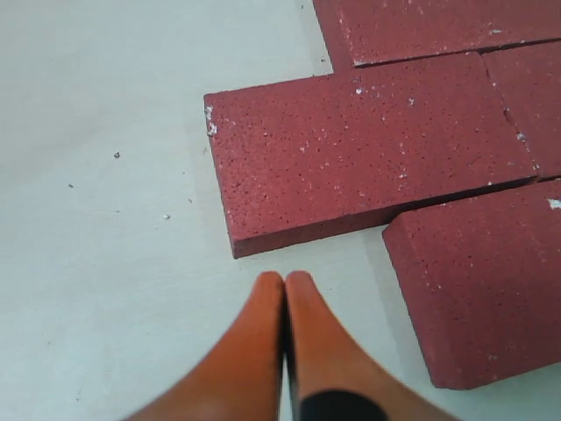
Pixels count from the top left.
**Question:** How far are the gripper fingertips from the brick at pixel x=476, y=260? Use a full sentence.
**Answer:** The distance from the fingertips to the brick at pixel x=476, y=260 is 22.4 cm.

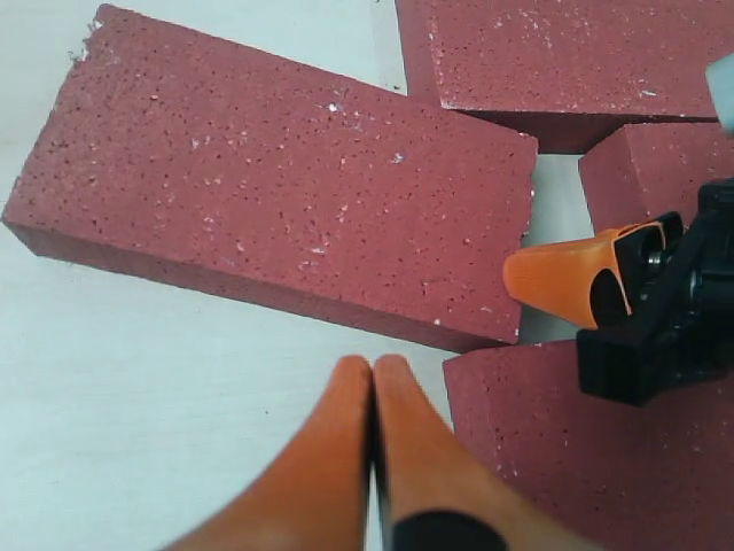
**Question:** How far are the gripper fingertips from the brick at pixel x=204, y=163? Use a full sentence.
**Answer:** The distance from the fingertips to the brick at pixel x=204, y=163 is 17.6 cm.

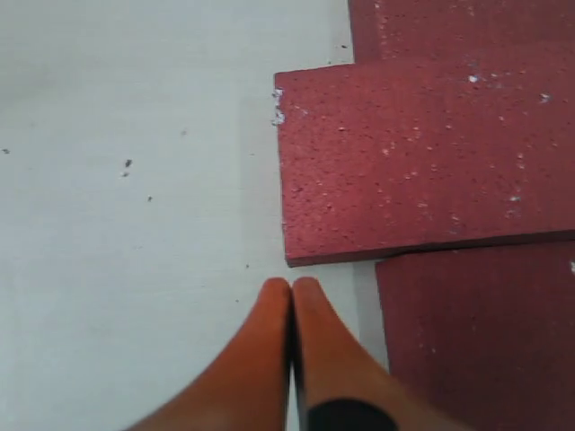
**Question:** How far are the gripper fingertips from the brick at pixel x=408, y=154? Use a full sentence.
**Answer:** The distance from the fingertips to the brick at pixel x=408, y=154 is 18.7 cm.

